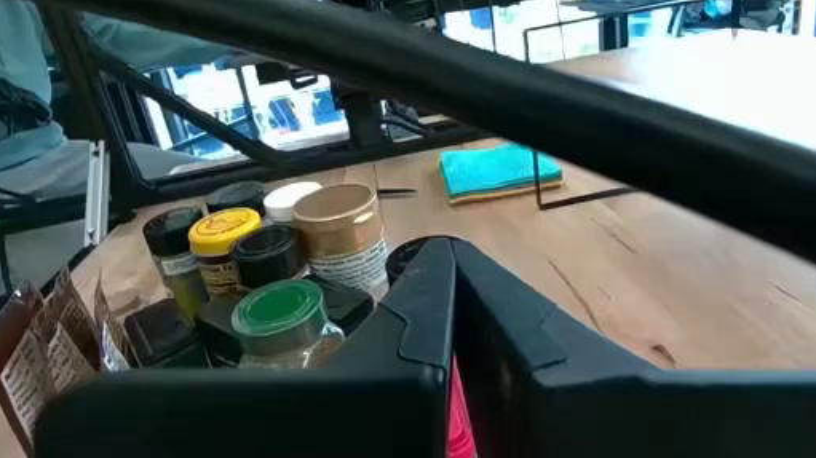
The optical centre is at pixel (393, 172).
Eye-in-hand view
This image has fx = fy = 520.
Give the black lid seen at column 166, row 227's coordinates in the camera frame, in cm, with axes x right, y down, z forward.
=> -17.1, 4.0, 37.6
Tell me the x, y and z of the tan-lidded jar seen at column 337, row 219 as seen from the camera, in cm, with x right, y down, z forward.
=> -4.1, 3.0, 33.6
